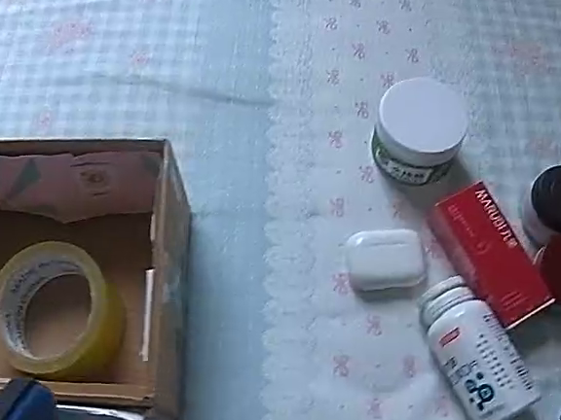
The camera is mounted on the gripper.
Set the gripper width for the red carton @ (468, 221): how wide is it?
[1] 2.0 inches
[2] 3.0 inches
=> 1
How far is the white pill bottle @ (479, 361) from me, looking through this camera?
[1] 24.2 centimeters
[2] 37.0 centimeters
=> 2
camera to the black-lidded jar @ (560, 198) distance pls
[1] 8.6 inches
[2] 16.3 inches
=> 2
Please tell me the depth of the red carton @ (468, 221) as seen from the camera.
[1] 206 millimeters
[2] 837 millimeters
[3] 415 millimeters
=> 3
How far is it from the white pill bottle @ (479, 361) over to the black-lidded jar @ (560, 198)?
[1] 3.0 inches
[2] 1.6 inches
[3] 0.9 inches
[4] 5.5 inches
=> 4
